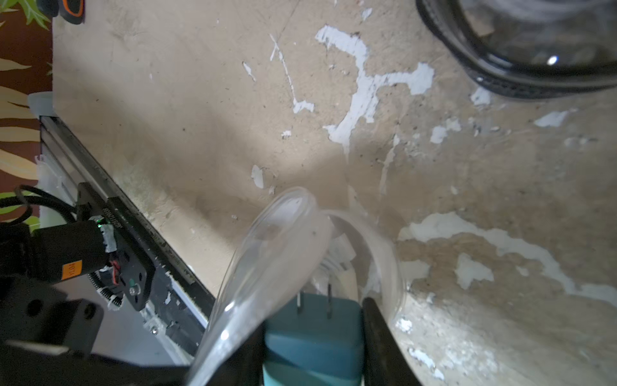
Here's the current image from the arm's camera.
Looking through the camera, the point at (410, 255) is about 4.7 inches away.
The point at (159, 87) lies at roughly 8.5 inches from the camera.
Comparing the point at (333, 80) with the point at (137, 216), the nearer to the camera is the point at (333, 80).
Relative to the camera, the point at (84, 87) sits at a depth of 11.8 inches.
From the lens, the point at (417, 297) is about 4.7 inches away.
The estimated depth of the point at (368, 34) from the camera is 4.6 inches.
